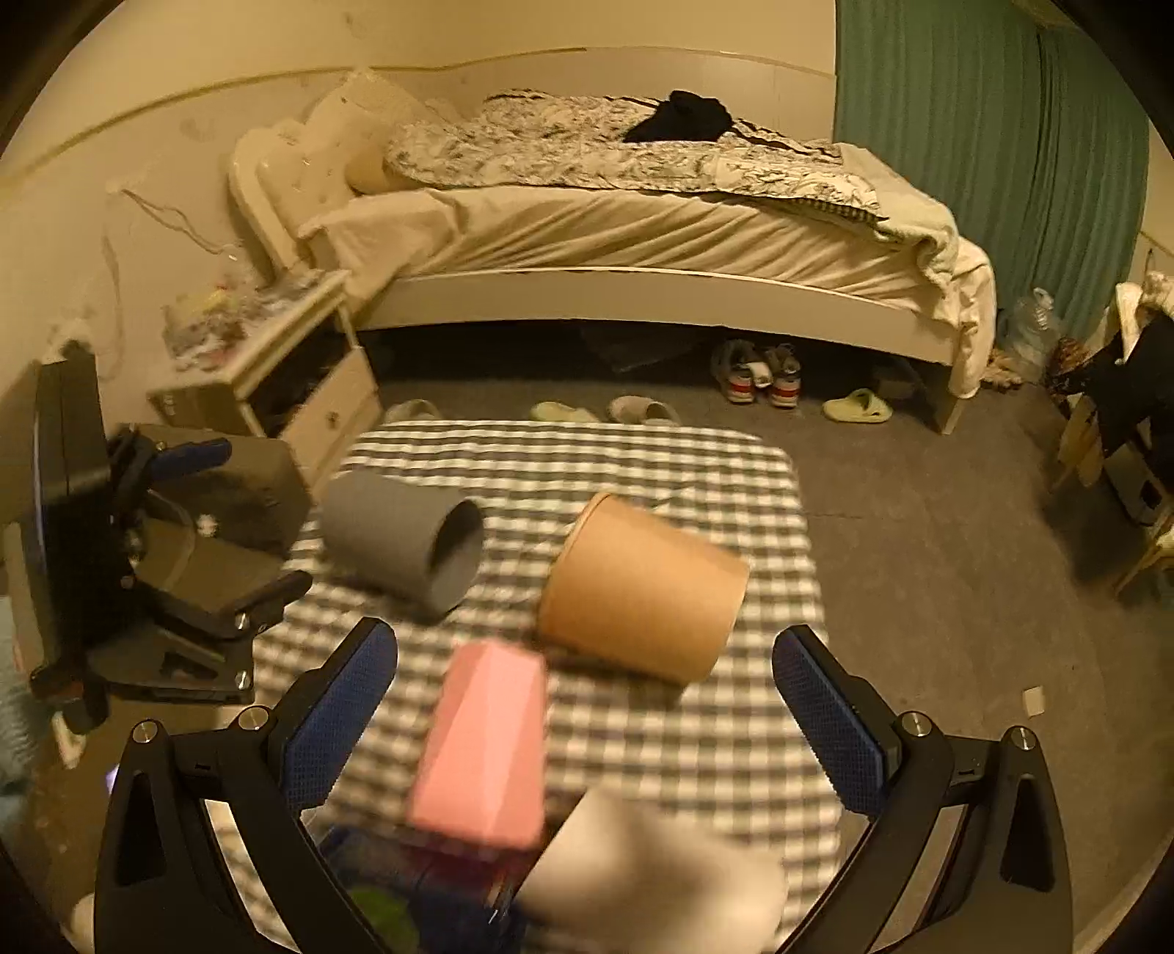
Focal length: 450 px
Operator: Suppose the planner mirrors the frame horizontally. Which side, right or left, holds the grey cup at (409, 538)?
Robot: right
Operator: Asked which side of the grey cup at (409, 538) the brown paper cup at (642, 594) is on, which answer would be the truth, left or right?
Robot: right
